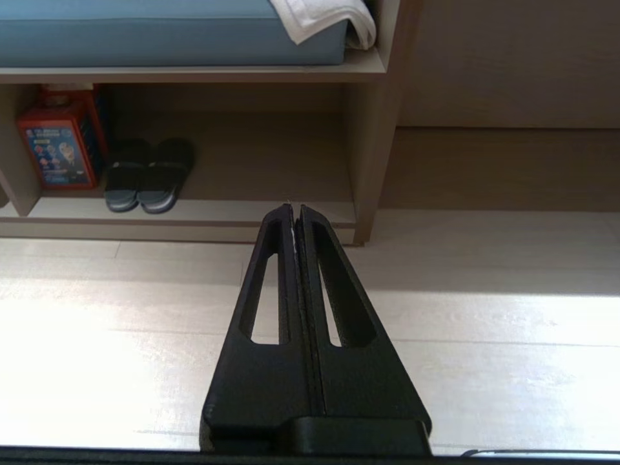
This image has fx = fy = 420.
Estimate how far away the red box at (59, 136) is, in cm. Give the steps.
Actual span ≈ 20.4 cm
Edge pixels: (47, 105), (80, 188)
Span in pixels = √((80 − 47)² + (188 − 105)²) = 89 px
Depth = focal length × actual span ÷ span in pixels = 420 × 20.4 ÷ 89 = 96.3 cm
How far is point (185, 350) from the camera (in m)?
0.822
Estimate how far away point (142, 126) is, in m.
1.250
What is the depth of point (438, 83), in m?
1.238
